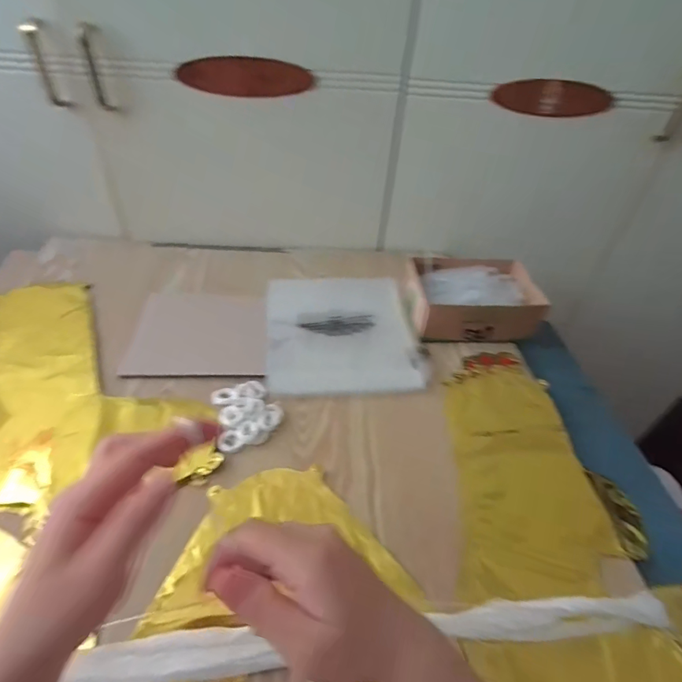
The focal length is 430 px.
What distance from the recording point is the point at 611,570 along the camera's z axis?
1.372 ft

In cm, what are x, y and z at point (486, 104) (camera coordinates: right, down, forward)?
(22.6, -36.8, 66.2)

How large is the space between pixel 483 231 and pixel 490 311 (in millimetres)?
289

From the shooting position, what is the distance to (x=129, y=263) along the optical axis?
0.71 meters

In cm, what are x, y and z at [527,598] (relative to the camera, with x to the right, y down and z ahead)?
(16.8, 23.2, 38.3)

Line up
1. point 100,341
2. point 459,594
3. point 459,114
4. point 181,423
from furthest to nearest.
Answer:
point 459,114
point 100,341
point 459,594
point 181,423

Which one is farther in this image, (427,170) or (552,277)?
(552,277)

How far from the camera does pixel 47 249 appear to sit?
0.74 meters

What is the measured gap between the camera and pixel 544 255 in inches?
33.55

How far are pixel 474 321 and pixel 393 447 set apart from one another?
0.729 feet

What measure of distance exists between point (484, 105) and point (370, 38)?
0.661 ft

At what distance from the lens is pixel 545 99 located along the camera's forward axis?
25.98 inches

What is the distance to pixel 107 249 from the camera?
734 mm

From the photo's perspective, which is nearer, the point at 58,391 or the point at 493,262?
the point at 58,391

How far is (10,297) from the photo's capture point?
0.61 meters

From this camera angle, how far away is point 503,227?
81.3cm

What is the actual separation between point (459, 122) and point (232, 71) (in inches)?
13.90

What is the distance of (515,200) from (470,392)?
0.42 meters

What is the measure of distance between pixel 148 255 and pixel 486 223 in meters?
0.62

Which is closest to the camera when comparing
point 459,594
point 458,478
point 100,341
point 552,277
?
point 459,594

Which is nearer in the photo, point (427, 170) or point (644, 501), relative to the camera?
point (644, 501)

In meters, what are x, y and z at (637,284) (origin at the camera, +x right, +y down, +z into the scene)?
(0.978, -0.186, 1.405)

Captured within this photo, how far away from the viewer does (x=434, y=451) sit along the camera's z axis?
496mm
